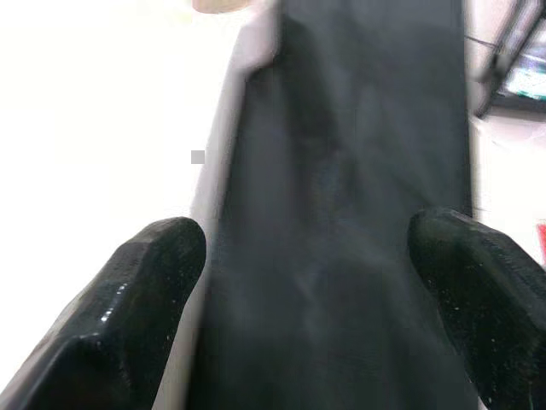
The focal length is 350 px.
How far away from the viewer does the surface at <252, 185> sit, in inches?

The camera is 7.8 in from the surface at <252, 185>.

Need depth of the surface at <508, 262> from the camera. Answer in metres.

Depth: 0.066 m.

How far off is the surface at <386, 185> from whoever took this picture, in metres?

The camera is 0.193 m from the surface at <386, 185>.

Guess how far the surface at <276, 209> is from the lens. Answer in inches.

Approximately 7.4 in.

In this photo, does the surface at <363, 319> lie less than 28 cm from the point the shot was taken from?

yes

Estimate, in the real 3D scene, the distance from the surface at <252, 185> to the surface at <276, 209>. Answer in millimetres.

I get 21 mm.

